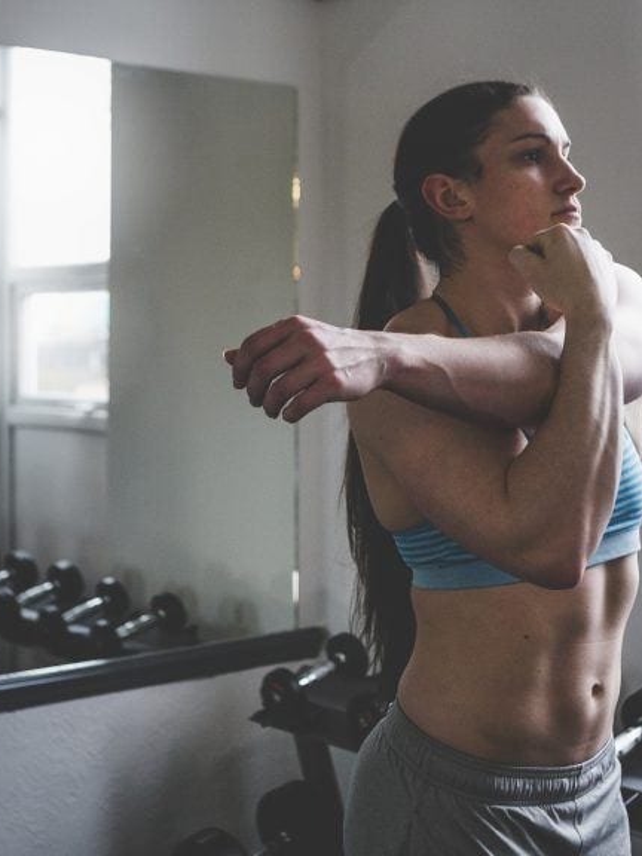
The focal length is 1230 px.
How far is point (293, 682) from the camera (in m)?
2.443
